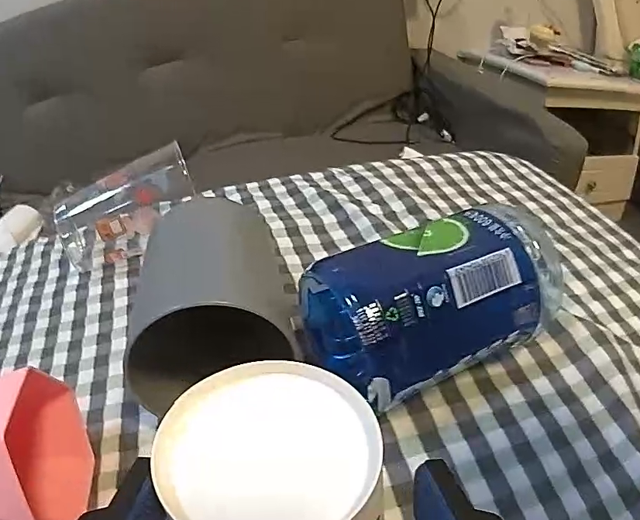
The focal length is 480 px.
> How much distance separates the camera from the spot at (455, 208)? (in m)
0.353 meters
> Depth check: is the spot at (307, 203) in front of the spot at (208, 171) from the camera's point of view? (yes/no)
yes
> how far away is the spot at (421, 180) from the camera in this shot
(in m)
0.390 meters
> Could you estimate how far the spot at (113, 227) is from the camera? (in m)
0.287 meters
